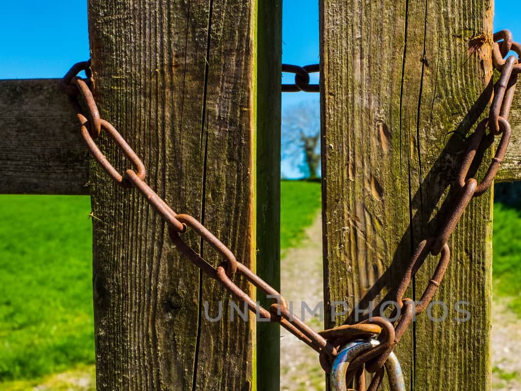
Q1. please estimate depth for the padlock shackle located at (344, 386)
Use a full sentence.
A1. Measured from the camera, the padlock shackle located at (344, 386) is 21.2 in away.

